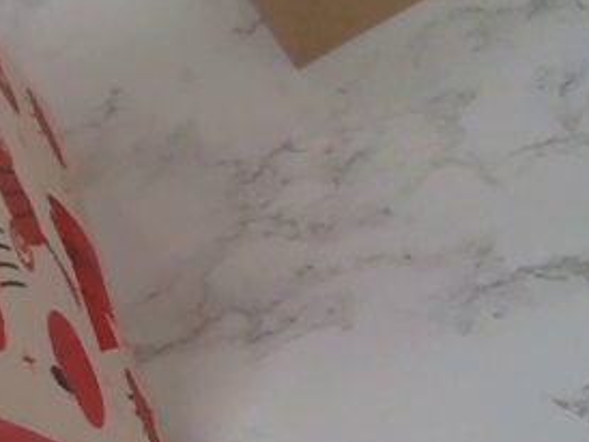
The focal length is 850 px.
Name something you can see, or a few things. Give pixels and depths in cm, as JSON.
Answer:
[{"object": "table", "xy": [454, 359], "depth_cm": 34.6}]

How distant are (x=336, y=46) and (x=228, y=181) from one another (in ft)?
0.27

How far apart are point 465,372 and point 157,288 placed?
138mm

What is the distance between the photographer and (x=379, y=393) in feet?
1.13

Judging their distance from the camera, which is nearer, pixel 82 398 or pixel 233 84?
pixel 82 398

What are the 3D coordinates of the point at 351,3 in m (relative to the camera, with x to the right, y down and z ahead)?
(0.024, -0.094, 0.388)

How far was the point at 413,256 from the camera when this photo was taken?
1.203 feet

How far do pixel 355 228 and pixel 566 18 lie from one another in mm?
135

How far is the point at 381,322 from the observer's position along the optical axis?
35.7 cm

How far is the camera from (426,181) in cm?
37.9

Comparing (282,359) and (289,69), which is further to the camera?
(289,69)

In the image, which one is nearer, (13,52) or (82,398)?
(82,398)

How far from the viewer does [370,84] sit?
1.319 ft

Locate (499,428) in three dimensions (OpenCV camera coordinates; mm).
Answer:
(81, 82, 333)

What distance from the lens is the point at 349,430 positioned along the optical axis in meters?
0.34

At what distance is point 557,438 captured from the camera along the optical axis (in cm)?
32.8

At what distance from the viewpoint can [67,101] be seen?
0.42m

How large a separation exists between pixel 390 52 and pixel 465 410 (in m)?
0.17
